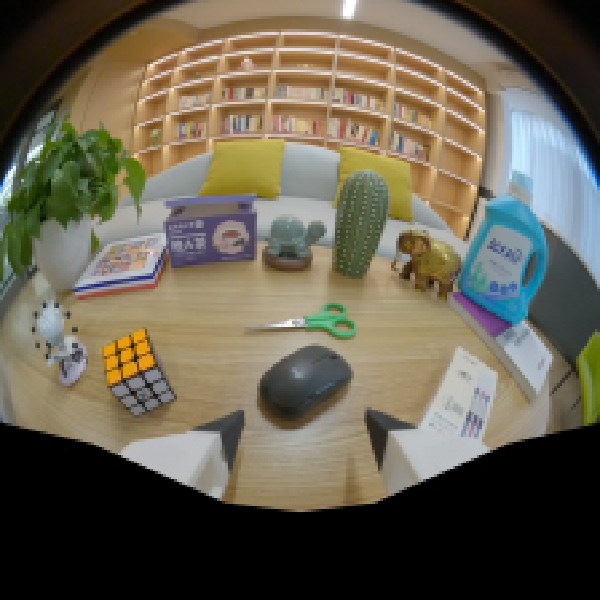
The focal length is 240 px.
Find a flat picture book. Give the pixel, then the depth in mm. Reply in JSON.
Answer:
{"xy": [124, 261], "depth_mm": 343}

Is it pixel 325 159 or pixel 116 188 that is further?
pixel 325 159

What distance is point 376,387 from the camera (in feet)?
0.734

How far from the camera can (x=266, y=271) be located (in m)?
0.389

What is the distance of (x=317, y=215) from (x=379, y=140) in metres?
1.713

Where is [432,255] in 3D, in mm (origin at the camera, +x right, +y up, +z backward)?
(224, 78, -346)

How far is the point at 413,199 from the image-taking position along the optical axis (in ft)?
3.489

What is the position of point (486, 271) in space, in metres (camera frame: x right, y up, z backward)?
(0.323, 0.052, -0.307)

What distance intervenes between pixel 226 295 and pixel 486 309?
0.450 metres

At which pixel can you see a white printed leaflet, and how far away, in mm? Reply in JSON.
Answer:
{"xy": [462, 395], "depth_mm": 183}

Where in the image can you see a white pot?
(62,255)

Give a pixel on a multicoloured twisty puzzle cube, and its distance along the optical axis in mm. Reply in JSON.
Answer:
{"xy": [140, 370], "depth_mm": 151}

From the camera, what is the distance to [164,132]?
1.586 metres

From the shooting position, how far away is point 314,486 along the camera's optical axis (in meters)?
0.140

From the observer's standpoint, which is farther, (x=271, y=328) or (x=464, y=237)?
(x=464, y=237)

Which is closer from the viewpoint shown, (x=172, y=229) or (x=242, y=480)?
(x=242, y=480)

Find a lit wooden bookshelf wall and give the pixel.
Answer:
(314, 100)

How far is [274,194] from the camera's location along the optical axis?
3.407 feet

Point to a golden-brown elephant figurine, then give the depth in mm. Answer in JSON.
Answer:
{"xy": [429, 261], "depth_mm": 352}

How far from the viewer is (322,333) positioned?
28.2 cm

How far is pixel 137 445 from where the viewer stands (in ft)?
0.215

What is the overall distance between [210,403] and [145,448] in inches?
5.21

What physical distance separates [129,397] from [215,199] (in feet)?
1.057
